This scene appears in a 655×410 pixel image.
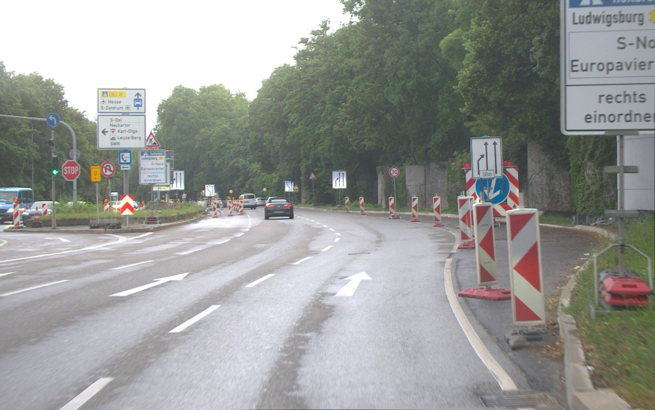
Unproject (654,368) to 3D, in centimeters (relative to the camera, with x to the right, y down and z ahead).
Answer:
(228, 115, 808)

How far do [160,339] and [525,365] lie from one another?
3691 millimetres

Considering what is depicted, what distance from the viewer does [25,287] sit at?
17.6m

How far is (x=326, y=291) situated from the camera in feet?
55.3

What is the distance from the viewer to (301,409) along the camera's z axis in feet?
26.0

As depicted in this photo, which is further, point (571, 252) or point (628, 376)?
point (571, 252)

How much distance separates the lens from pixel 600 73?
1224cm

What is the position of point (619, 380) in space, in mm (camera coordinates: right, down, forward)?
(2028, 1230, 8054)

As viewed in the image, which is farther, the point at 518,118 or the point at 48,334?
the point at 518,118

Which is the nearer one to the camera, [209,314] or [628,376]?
[628,376]

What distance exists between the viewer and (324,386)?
8.73 meters

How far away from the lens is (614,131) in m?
12.2

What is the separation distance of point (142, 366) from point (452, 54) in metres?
71.3

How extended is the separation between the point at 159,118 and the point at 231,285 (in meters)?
33.9

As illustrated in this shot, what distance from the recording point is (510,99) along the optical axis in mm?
54306

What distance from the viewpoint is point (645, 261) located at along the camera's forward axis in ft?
60.4

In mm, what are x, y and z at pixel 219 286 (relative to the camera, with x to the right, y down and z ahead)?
(-1614, 1301, 17862)

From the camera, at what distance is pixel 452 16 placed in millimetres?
78926

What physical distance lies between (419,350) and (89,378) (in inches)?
121

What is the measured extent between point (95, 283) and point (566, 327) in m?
8.81

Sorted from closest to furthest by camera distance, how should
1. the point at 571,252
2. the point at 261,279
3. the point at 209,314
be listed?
1. the point at 209,314
2. the point at 261,279
3. the point at 571,252

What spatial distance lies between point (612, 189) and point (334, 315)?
35.1 m

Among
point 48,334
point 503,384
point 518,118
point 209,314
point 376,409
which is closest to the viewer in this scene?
point 376,409
